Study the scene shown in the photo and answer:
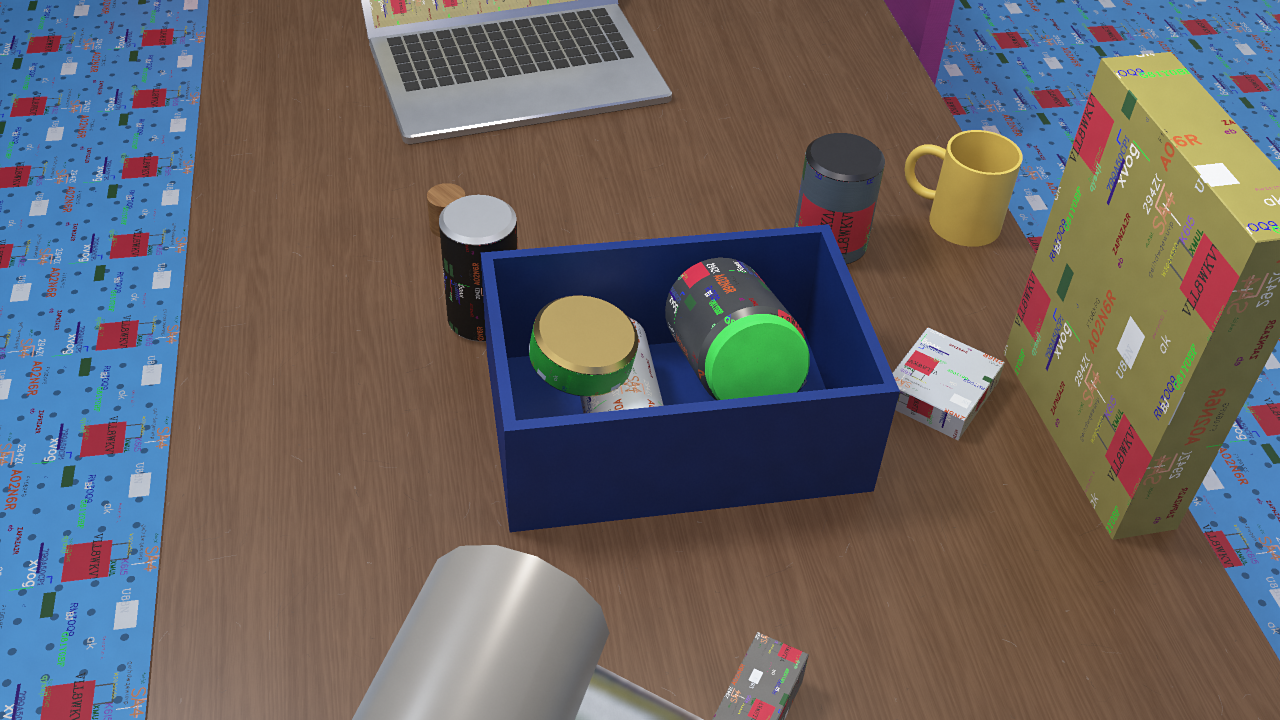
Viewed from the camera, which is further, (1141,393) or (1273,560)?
(1273,560)

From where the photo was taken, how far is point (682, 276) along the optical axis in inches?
43.42

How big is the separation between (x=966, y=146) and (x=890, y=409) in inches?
16.11

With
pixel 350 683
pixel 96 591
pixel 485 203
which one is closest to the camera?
pixel 350 683

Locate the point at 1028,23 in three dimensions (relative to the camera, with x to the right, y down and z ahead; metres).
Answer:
(0.947, -0.820, 3.202)

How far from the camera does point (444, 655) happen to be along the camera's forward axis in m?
0.480

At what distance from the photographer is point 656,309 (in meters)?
1.158

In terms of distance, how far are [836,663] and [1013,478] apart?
0.247m

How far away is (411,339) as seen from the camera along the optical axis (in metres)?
1.185

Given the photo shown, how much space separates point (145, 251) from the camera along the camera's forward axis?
2.487 metres

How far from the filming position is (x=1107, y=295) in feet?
3.327

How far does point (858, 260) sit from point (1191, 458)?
0.395m

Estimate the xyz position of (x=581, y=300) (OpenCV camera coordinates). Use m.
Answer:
(-0.047, -0.048, 1.065)

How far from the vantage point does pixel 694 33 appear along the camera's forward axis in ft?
5.146

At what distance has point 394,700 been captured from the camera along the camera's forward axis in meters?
0.472

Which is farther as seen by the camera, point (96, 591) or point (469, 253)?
point (96, 591)

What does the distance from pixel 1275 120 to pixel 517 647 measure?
2.937 meters
